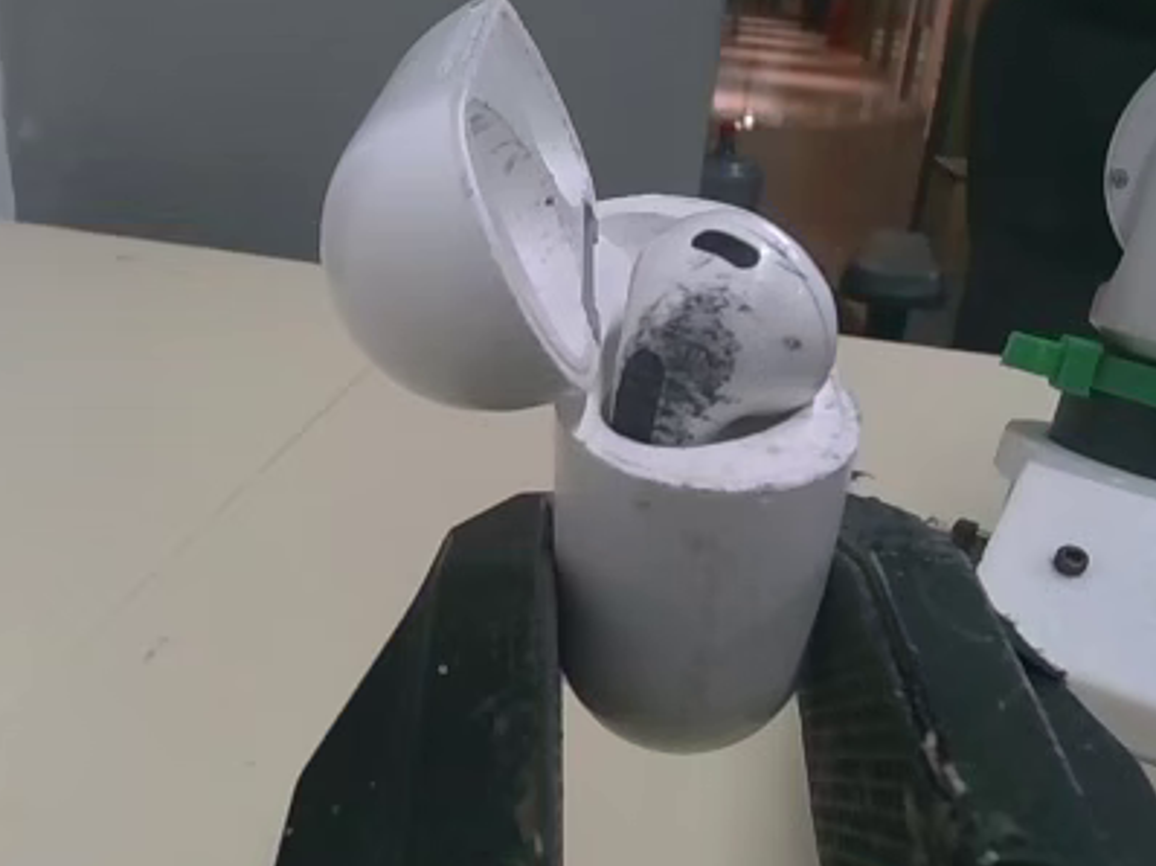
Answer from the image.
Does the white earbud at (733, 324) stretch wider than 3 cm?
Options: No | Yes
No
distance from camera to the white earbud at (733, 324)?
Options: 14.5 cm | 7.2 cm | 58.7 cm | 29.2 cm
7.2 cm
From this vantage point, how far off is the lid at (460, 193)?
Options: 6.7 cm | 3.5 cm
6.7 cm
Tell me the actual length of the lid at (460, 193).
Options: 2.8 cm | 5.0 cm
2.8 cm
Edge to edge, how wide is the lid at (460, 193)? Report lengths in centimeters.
1.8 cm
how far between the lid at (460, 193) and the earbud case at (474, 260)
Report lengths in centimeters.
0.4 cm
